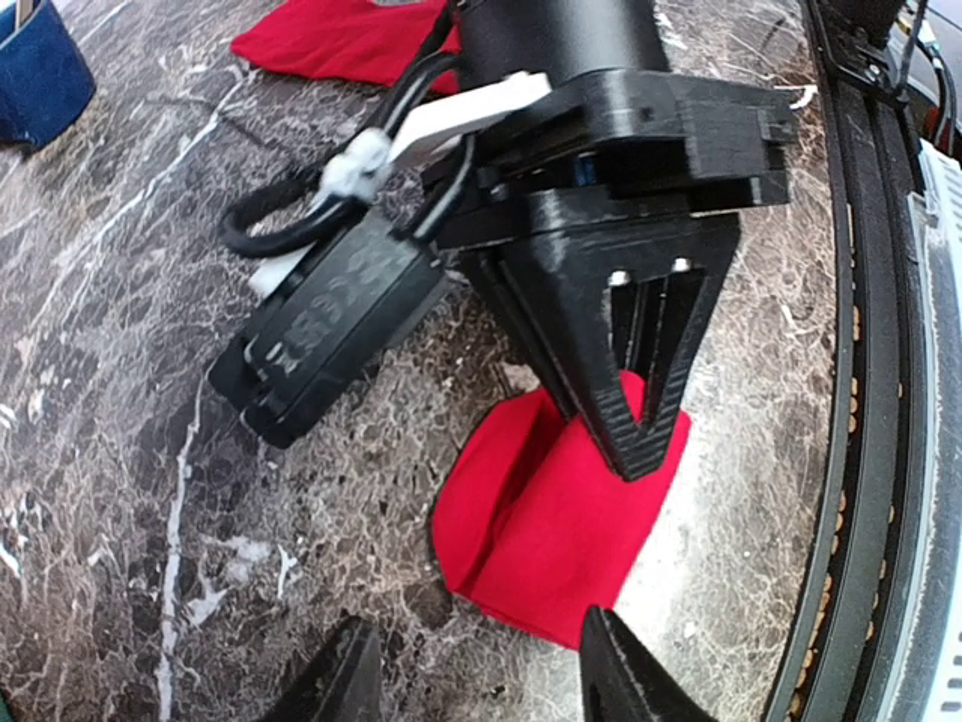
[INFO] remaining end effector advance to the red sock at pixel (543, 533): 45 millimetres
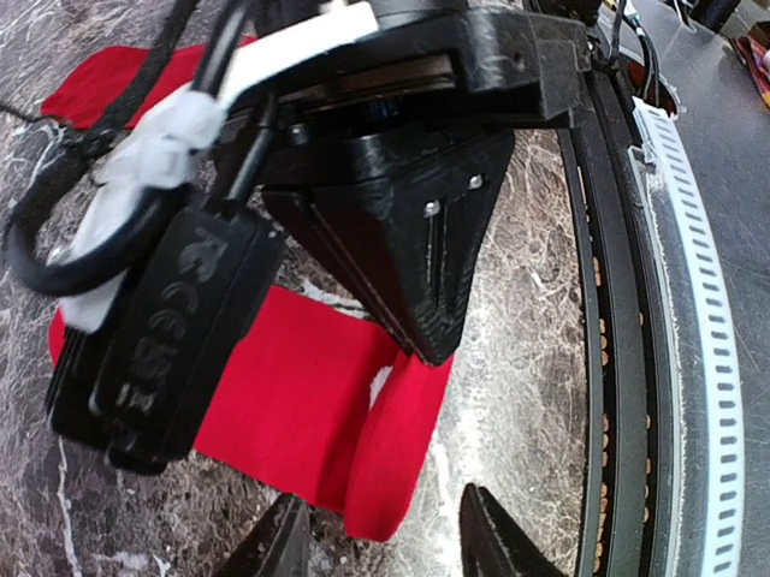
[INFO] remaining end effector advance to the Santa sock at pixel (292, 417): 59 millimetres
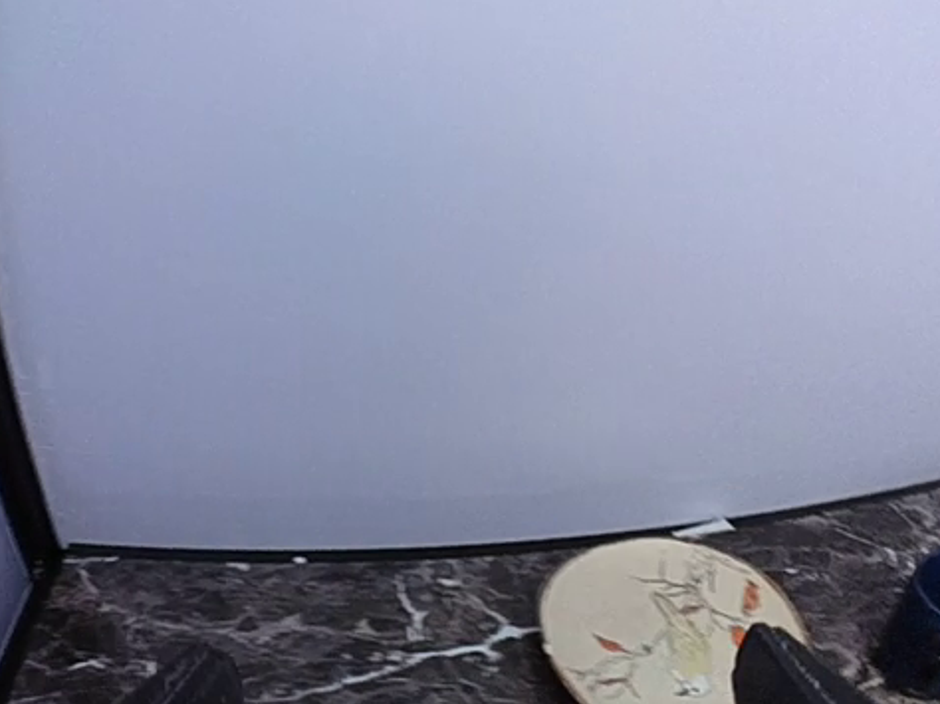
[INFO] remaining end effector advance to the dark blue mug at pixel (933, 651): 172 millimetres
